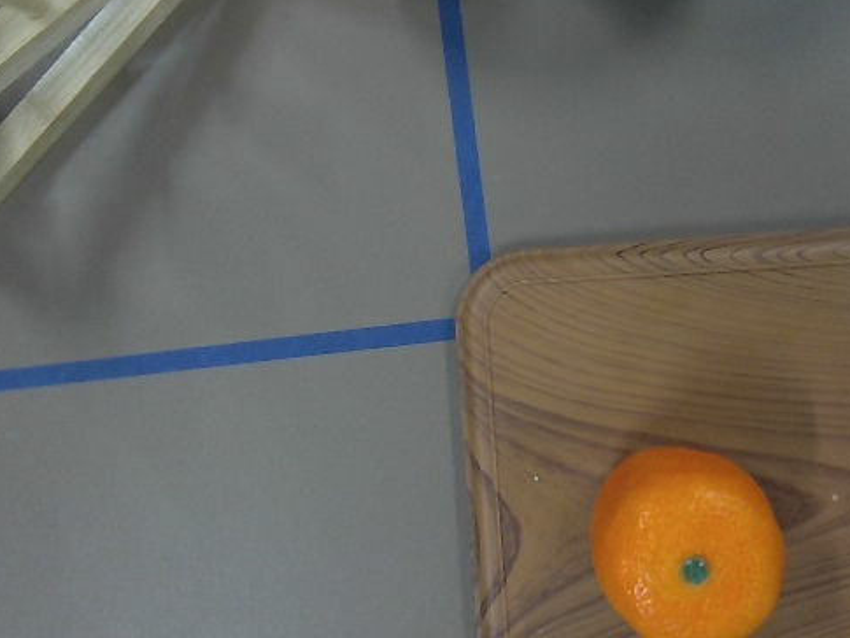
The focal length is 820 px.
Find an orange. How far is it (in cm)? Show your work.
Pixel: (687, 537)
Opposite edges: (591, 542), (784, 542)
Size in pixels = 784 - 591 = 193 px
Physical size: about 6.9 cm
Distance = focal length * physical size / size in pixels = 820 * 6.9 / 193 = 29.3 cm
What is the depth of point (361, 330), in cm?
37.3
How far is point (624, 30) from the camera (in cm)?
36.2
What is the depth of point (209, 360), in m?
0.380
